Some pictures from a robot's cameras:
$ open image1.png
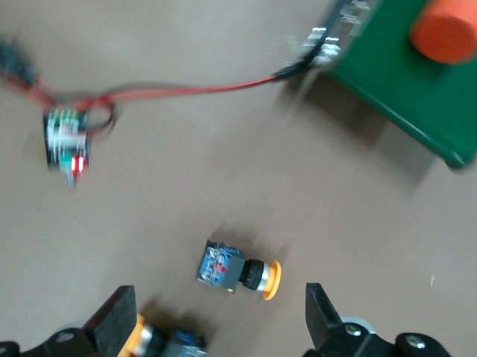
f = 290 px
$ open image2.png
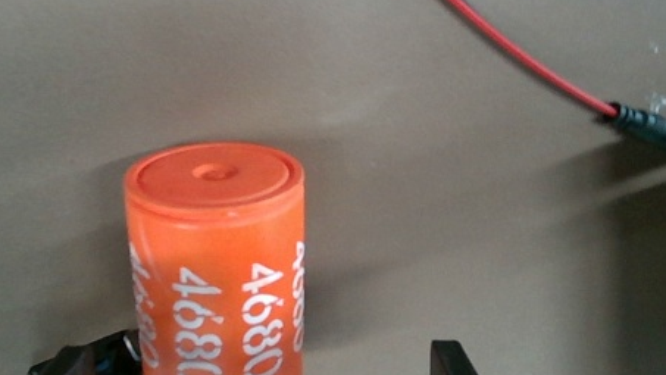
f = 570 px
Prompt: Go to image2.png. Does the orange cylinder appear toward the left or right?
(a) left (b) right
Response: a

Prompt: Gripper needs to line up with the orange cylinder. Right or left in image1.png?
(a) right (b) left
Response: a

